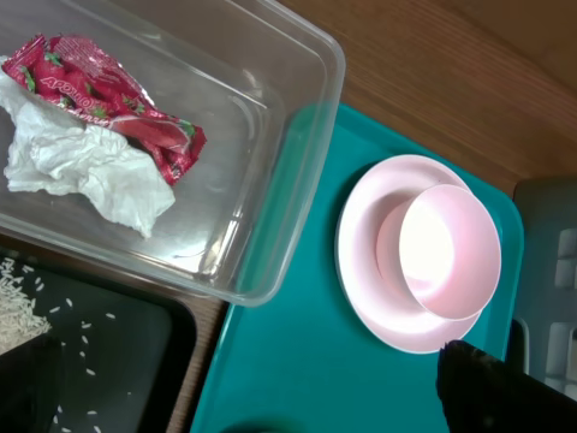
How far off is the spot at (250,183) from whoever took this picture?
Around 0.335 metres.

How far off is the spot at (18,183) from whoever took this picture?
Around 0.235 metres.

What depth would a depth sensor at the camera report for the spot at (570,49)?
Around 0.509 metres.

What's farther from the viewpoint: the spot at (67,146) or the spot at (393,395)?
The spot at (393,395).

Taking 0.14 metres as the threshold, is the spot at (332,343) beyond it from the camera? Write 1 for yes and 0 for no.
1

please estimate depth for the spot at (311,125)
Around 0.264 metres.

